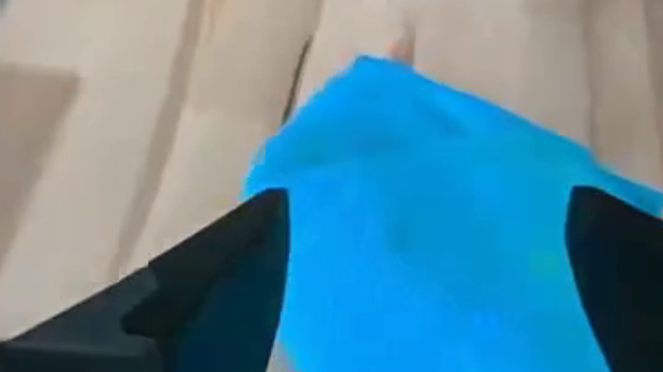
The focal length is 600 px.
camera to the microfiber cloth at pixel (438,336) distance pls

195 millimetres

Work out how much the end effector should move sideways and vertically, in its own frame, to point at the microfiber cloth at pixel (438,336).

right: 8 millimetres; down: 80 millimetres

